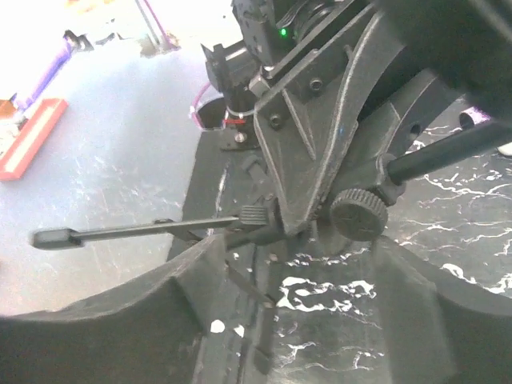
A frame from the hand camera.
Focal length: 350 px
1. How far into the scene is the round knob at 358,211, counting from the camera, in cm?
13.6 cm.
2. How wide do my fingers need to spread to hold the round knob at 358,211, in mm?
22 mm.
